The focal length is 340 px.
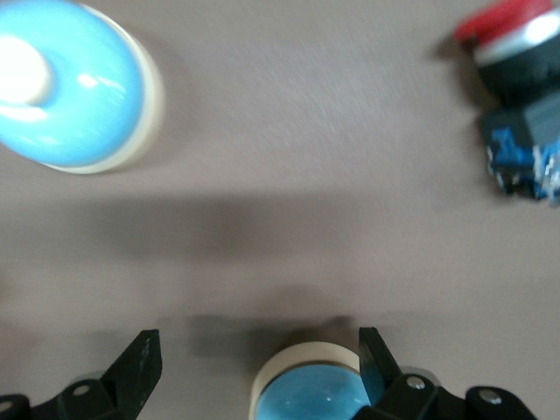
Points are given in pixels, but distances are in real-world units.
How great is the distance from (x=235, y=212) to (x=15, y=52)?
0.302ft

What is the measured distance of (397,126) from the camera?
148 millimetres

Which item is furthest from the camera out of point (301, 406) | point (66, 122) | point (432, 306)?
point (432, 306)

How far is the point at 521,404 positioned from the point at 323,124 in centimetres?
11.7

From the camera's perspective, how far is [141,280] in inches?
6.14

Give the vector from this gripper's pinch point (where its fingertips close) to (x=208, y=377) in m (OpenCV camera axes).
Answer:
(-0.025, 0.022, 0.002)

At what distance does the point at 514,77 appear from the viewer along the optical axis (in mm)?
123

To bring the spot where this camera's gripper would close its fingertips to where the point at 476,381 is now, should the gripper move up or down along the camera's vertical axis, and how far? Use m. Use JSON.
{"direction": "down", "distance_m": 0.027}

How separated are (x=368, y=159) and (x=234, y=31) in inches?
3.10

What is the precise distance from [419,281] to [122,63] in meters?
0.154

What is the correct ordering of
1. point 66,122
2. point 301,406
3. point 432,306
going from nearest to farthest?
1. point 66,122
2. point 301,406
3. point 432,306

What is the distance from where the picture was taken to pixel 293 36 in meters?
0.141

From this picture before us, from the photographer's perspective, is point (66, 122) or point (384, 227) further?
point (384, 227)

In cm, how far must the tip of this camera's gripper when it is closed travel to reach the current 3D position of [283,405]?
3.3

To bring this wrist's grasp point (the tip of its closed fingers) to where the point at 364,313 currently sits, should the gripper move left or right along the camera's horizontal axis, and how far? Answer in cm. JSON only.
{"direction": "right", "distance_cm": 5.0}

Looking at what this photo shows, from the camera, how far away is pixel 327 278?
0.159 meters

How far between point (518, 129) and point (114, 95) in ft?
0.484

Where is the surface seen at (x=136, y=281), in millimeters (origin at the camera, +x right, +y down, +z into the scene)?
(-67, 32, 156)

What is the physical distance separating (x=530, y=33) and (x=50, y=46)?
0.158m

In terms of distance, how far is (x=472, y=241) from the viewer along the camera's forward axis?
0.516 feet

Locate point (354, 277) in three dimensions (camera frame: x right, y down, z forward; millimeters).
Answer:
(34, 31, 159)

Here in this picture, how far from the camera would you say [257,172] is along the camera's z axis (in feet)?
0.491

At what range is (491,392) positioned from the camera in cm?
9.5

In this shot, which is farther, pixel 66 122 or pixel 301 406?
pixel 301 406

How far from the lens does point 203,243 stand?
6.07 inches

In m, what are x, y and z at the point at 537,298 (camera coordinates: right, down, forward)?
(0.124, 0.042, 0.163)
